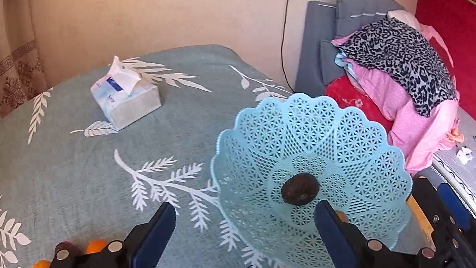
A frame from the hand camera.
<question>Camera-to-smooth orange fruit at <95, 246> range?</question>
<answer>5 inches</answer>
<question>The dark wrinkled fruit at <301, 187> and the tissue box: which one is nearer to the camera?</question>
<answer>The dark wrinkled fruit</answer>
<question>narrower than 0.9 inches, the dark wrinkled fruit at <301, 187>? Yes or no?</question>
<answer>No</answer>
